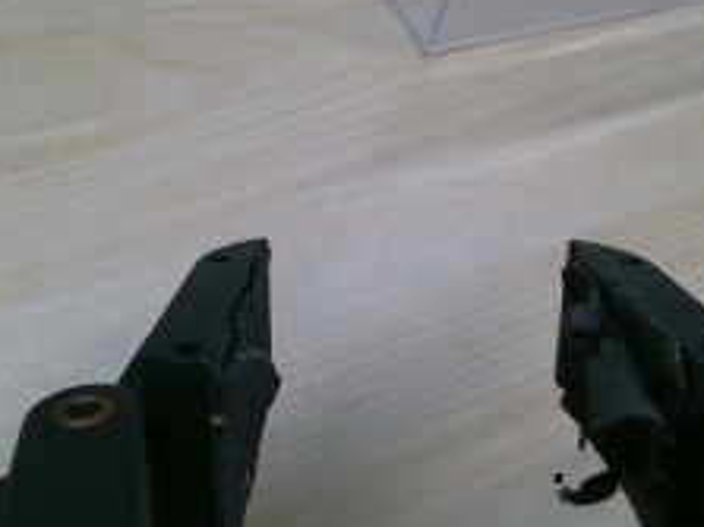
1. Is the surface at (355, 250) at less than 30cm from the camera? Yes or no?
yes
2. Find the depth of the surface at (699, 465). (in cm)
7.1cm
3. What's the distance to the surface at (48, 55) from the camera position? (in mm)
169mm
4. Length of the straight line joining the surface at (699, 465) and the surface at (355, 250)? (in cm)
9.4cm
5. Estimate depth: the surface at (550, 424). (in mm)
140mm
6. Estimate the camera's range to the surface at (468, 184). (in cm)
16.9cm
